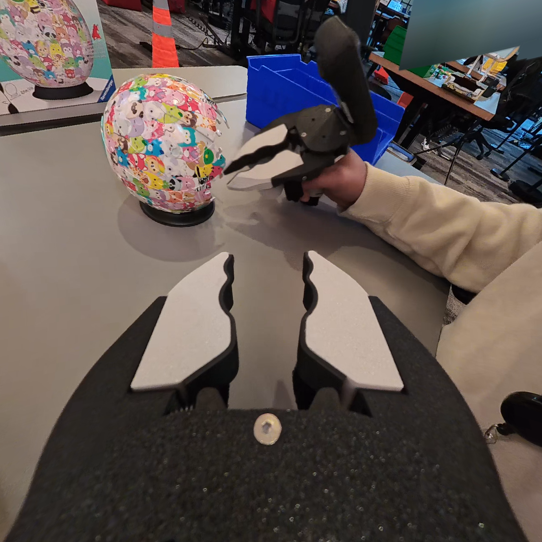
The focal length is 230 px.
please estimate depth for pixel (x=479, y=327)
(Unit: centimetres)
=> 24.4
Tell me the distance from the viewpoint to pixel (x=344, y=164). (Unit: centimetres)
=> 28.9
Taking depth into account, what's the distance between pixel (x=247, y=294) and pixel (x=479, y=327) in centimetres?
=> 25.2
